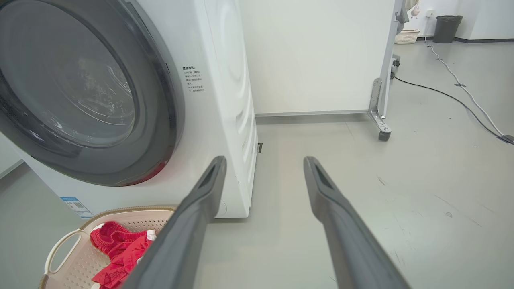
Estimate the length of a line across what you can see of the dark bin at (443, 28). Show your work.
True span ≈ 21.9 cm
Edges: (436, 27), (456, 30)
Span in pixels = √((456 − 436)² + (30 − 27)²) = 20 px
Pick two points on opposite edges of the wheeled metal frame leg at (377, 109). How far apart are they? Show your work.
True span ≈ 25.4 cm
Edges: (373, 85), (382, 140)
Span in pixels = √((382 − 373)² + (140 − 85)²) = 56 px
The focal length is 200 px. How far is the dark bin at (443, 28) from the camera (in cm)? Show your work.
Depth = focal length × true span ÷ span in pixels = 200 × 21.9 ÷ 20 = 219.0 cm
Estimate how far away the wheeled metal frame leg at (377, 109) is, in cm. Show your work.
Depth = focal length × true span ÷ span in pixels = 200 × 25.4 ÷ 56 = 90.7 cm
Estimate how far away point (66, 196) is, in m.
0.57
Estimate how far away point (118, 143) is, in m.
0.44
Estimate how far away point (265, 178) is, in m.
0.74
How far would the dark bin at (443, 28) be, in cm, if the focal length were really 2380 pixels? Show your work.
Depth = focal length × true span ÷ span in pixels = 2380 × 21.9 ÷ 20 = 2606.1 cm
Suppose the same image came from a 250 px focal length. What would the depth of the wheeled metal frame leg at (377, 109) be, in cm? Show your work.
Depth = focal length × true span ÷ span in pixels = 250 × 25.4 ÷ 56 = 113.4 cm
